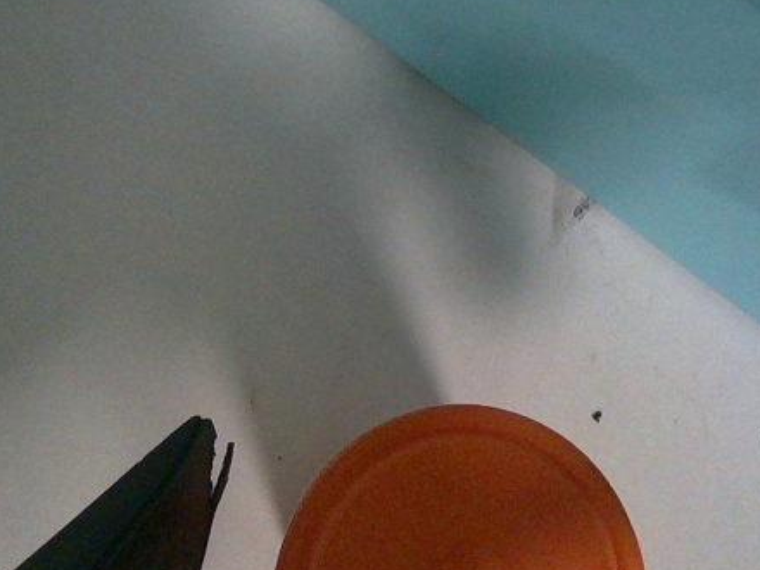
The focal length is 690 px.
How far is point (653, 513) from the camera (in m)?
0.167
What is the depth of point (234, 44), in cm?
18.6
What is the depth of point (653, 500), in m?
0.168
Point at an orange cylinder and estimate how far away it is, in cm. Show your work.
Location: (460, 555)
Opposite edges: (285, 539), (636, 539)
Size in pixels = 636 - 285 = 351 px
True size ≈ 4.4 cm
Distance = focal length × true size / size in pixels = 690 × 4.4 / 351 = 8.6 cm
